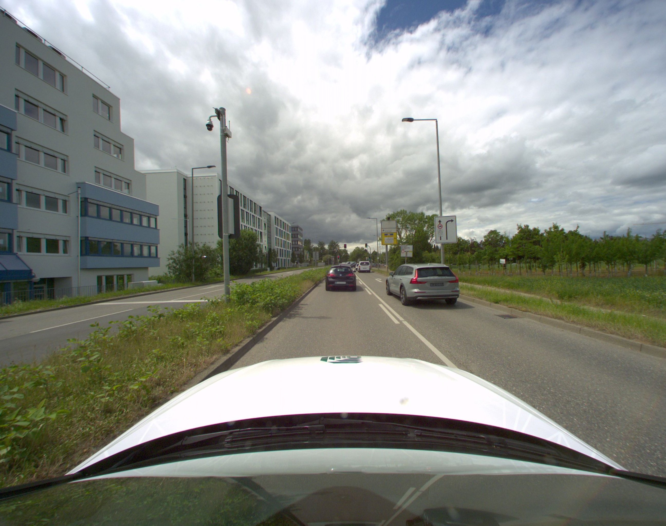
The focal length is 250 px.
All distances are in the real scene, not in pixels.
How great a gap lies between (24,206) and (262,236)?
5134 cm

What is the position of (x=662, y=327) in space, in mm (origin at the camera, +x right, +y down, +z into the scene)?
(6021, 1196, 4616)

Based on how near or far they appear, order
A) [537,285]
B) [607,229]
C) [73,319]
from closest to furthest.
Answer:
[73,319]
[537,285]
[607,229]

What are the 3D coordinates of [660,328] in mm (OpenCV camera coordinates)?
(5445, 1123, 4205)

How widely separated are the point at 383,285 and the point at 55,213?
2886 cm

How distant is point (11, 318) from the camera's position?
8700mm

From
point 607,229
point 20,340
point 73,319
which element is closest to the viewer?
point 20,340

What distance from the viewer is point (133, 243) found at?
28.6 metres

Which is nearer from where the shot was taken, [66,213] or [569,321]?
[569,321]

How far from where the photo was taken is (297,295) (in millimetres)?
9488

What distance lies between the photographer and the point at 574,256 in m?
25.6

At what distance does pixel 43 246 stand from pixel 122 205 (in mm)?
7954

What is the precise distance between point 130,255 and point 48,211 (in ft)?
25.8

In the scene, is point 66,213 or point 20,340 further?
point 66,213

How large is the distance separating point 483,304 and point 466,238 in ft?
221

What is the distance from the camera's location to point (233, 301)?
699 centimetres

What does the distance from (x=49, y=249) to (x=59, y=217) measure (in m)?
3.98

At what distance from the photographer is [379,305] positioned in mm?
8755

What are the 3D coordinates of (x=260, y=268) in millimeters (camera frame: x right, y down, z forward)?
(-20338, 1735, 65399)

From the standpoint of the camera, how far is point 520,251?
28870 millimetres

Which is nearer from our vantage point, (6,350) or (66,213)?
(6,350)

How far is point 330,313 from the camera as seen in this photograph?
753 centimetres

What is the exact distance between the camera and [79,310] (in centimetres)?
970
